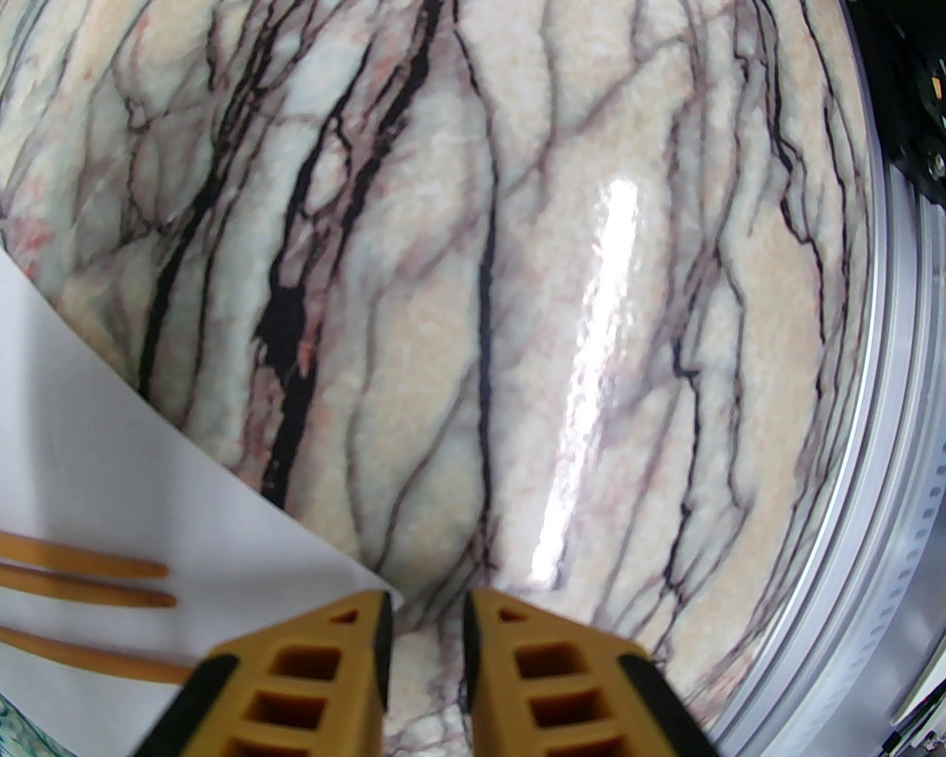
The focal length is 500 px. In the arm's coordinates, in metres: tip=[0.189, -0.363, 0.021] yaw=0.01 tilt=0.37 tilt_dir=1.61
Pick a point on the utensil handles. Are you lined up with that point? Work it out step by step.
Utensil handles: pixel (81, 565)
Spot straight below the gripper: (404, 557)
Offset right in the picture ~ -0.089 m
Offset up in the picture ~ -0.011 m
Picture right, in the arm's axes = (cos(yaw), sin(yaw)) = (cos(0.01), sin(0.01)) = (1.000, 0.010)
Picture up, in the arm's axes = (-sin(yaw), cos(yaw)) = (-0.010, 1.000)
Move = offset right * picture right + offset up * picture up = -0.089 * (1.000, 0.010) + (-0.011) * (-0.010, 1.000) = (-0.089, -0.012) m
Target = tip + move = (0.189, -0.363) + (-0.089, -0.012) = (0.100, -0.375) m
Length of the move = sqrt((-0.089)**2 + (-0.012)**2) = 0.090 m
Lined up (within 0.02 m)? 0.090 >= 0.02, so no
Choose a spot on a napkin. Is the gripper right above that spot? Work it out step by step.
Napkin: pixel (111, 458)
Spot straight below the gripper: (404, 557)
Offset right in the picture ~ -0.072 m
Offset up in the picture ~ 0.021 m
Picture right, in the arm's axes = (cos(yaw), sin(yaw)) = (cos(0.01), sin(0.01)) = (1.000, 0.010)
Picture up, in the arm's axes = (-sin(yaw), cos(yaw)) = (-0.010, 1.000)
Move = offset right * picture right + offset up * picture up = -0.072 * (1.000, 0.010) + 0.021 * (-0.010, 1.000) = (-0.072, 0.020) m
Target = tip + move = (0.189, -0.363) + (-0.072, 0.020) = (0.117, -0.343) m
Length of the move = sqrt((-0.072)**2 + 0.020**2) = 0.075 m
Lined up (within 0.02 m)? 0.075 >= 0.02, so no
